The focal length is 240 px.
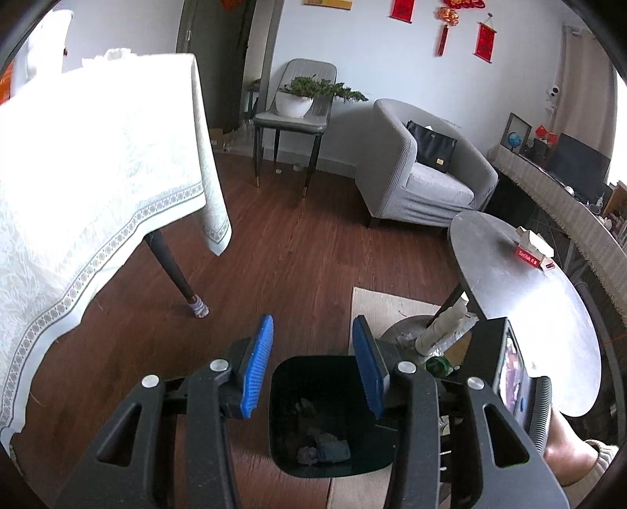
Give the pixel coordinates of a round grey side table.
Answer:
[529,274]

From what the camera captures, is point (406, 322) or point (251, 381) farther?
point (406, 322)

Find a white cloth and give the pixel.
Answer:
(98, 176)

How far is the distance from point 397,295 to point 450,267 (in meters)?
0.454

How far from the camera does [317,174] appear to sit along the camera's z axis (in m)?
1.643

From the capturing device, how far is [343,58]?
114.2 centimetres

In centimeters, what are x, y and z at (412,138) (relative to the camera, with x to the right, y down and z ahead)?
(42.1, -50.4, 85.2)

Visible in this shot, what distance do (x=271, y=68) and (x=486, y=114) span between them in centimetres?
155.4

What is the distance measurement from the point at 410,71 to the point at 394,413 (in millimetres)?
1760

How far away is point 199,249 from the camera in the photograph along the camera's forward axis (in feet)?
3.041

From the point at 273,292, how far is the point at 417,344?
1.670 feet

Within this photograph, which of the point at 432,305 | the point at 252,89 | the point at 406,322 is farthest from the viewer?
the point at 252,89

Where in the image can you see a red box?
(535,255)

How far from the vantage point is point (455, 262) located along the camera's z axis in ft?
0.933

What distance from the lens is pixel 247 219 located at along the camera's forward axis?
3.698 ft

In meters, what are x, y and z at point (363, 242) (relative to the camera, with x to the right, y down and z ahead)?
(0.251, -0.080, 1.138)

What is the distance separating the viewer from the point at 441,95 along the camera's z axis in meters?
1.164

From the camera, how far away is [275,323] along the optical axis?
74.8 cm

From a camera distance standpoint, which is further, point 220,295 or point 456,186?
point 456,186

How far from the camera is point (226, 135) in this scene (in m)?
1.878
